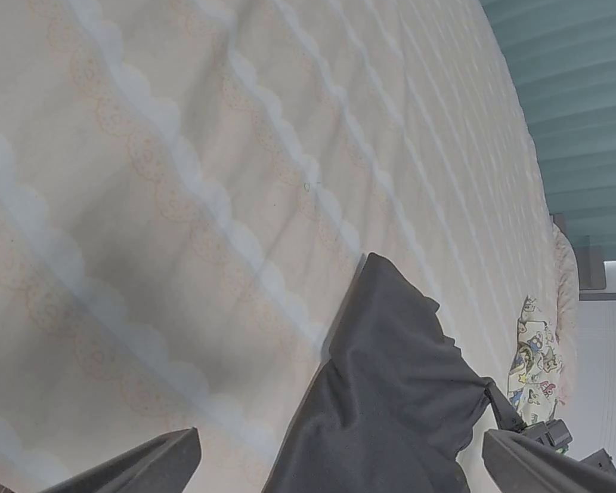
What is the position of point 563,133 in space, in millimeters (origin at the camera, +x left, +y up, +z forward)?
(-1230, 600, 1199)

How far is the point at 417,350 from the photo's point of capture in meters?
0.236

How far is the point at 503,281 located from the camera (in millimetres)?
527

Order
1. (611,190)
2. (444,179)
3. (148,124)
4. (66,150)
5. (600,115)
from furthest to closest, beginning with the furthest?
(611,190) > (600,115) > (444,179) > (148,124) > (66,150)

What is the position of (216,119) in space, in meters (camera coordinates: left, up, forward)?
(0.053, 0.073, 0.172)

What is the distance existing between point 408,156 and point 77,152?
287 millimetres

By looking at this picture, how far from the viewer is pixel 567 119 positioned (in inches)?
44.98

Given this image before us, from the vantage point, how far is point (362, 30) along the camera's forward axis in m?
0.288

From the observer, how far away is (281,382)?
177mm

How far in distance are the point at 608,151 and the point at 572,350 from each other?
1.023 metres

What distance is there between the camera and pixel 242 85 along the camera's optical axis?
0.610ft

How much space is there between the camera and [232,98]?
0.180 m

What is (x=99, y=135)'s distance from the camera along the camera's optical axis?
129 mm

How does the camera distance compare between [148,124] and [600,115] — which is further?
[600,115]

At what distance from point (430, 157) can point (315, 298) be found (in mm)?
248

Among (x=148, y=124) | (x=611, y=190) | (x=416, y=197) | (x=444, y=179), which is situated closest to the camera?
(x=148, y=124)

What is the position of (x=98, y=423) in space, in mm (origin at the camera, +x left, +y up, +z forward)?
(96, -75, 111)

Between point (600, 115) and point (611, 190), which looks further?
point (611, 190)

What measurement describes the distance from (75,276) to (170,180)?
64 mm

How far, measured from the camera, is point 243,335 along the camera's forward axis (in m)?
0.165

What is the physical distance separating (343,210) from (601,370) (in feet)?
5.304

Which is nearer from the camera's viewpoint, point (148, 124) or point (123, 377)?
point (123, 377)

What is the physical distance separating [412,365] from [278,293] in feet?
0.446
